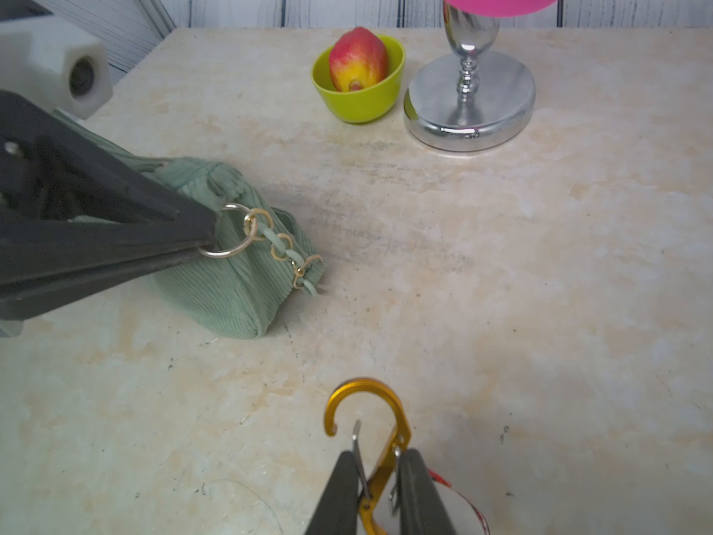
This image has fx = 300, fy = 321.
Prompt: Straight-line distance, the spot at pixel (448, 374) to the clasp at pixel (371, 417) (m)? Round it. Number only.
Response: 0.06

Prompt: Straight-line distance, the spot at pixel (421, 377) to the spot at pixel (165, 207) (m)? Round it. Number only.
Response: 0.18

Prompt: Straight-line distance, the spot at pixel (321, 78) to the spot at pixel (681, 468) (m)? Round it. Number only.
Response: 0.44

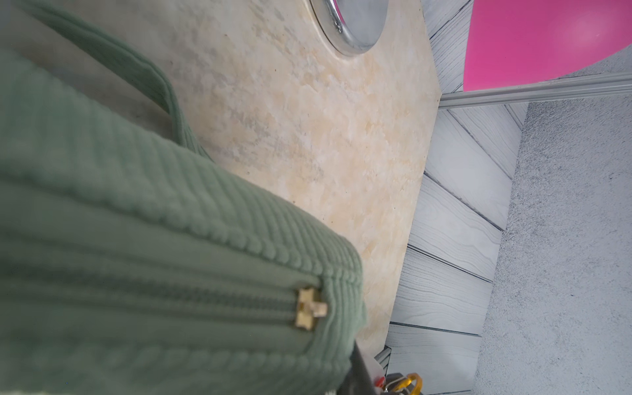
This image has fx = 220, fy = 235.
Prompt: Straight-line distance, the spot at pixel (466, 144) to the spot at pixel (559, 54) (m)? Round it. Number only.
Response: 0.52

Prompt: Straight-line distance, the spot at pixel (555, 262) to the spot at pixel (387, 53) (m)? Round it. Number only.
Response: 0.57

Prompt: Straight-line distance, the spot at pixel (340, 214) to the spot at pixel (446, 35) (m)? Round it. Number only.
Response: 0.48

